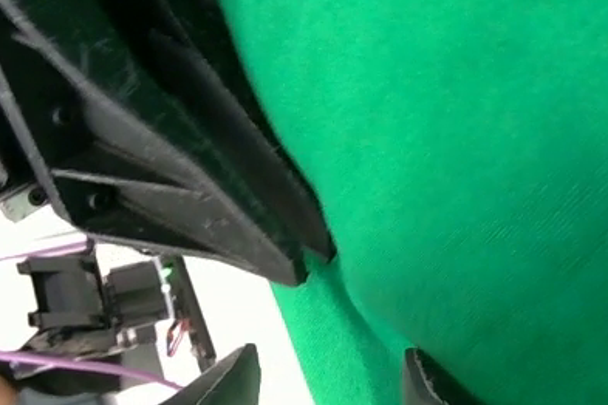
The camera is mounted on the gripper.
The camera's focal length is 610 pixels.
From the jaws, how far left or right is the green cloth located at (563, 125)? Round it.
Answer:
Estimate: 4 centimeters to the right.
